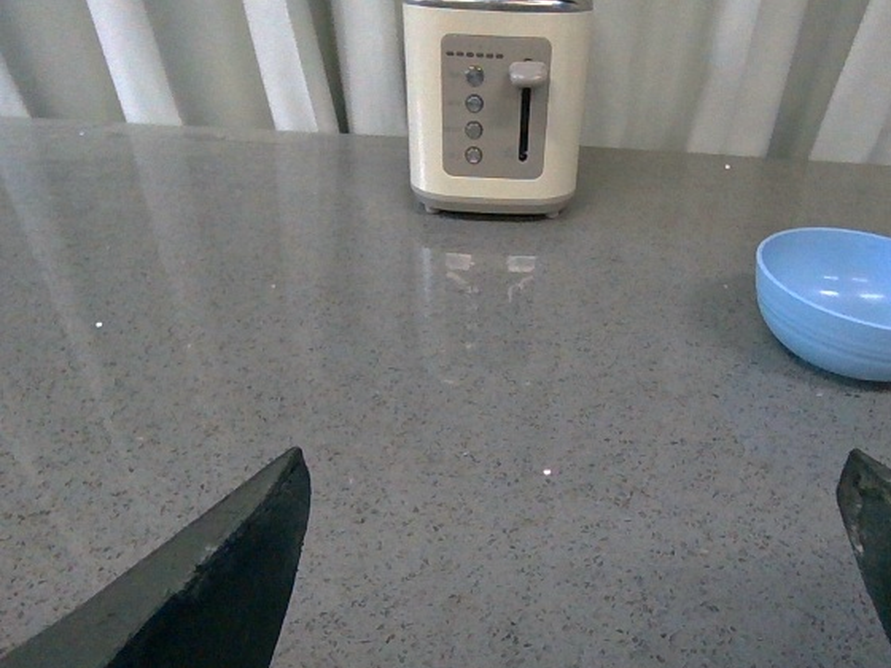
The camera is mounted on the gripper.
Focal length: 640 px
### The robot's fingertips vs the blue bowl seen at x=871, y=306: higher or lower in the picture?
Lower.

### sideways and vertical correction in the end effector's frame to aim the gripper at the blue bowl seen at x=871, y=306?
Right 23.5 cm / down 12.3 cm.

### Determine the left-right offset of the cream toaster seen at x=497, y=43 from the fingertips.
Left 1.7 cm.

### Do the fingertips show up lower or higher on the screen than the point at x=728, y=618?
Higher.

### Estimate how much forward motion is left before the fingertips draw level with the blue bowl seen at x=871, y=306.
30.0 cm.

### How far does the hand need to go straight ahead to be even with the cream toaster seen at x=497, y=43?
44.4 cm.

